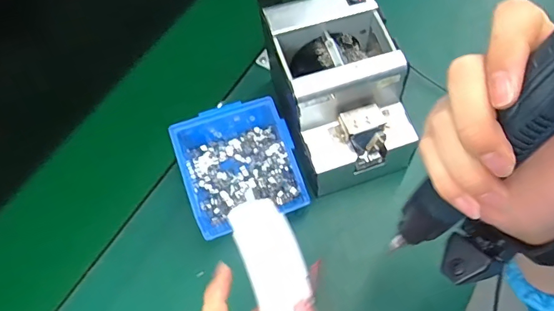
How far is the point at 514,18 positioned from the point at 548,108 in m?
0.044

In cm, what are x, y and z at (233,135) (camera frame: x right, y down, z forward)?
(-5.2, -2.5, 58.1)

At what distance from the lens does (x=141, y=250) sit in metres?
0.540

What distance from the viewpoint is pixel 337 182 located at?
52.0 centimetres

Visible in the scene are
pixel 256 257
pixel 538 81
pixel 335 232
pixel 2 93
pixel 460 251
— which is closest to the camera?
pixel 538 81

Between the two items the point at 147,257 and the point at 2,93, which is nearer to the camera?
the point at 147,257

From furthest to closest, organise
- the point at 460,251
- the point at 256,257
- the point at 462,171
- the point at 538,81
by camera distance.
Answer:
1. the point at 256,257
2. the point at 460,251
3. the point at 462,171
4. the point at 538,81

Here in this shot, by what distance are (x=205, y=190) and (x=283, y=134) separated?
0.391ft

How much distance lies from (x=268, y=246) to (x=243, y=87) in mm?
342

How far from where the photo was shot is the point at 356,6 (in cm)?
48.3

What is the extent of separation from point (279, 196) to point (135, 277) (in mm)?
179

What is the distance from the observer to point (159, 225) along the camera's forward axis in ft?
1.810

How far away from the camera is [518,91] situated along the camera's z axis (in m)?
0.176

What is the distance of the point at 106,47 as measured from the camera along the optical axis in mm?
1110

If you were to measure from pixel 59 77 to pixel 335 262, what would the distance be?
2.771 ft

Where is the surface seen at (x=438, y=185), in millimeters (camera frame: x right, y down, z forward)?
(85, 16, 222)

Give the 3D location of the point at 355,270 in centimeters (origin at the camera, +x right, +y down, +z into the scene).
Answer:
(9.6, 14.1, 53.1)

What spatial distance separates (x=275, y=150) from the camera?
22.12 inches

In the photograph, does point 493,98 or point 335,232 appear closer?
point 493,98

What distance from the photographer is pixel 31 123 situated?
110.9cm

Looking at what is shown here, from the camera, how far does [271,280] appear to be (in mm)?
329

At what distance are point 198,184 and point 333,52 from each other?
228 mm

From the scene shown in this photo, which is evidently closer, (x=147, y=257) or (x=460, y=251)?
(x=460, y=251)
